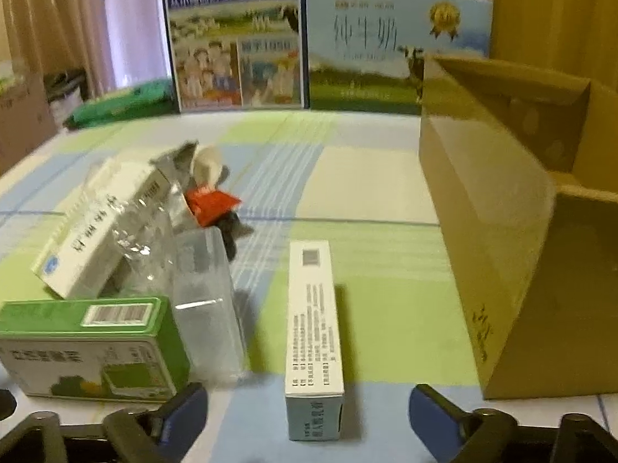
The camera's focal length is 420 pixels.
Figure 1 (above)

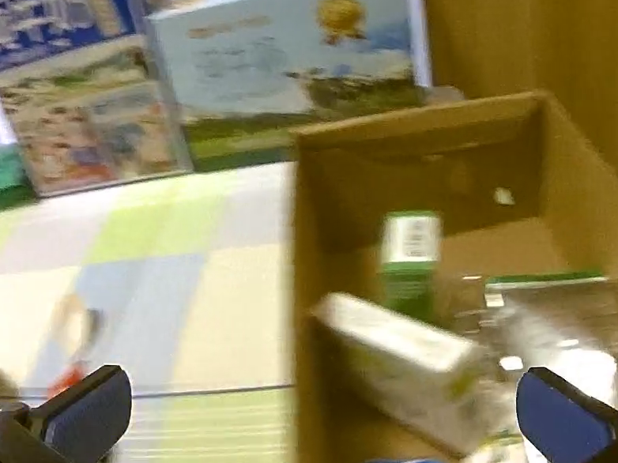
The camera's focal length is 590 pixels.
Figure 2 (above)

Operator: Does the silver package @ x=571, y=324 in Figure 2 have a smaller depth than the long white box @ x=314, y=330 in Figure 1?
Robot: no
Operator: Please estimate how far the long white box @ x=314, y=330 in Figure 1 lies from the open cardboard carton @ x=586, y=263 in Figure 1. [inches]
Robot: around 5in
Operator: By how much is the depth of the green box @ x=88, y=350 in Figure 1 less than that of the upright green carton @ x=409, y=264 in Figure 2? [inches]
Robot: 6in
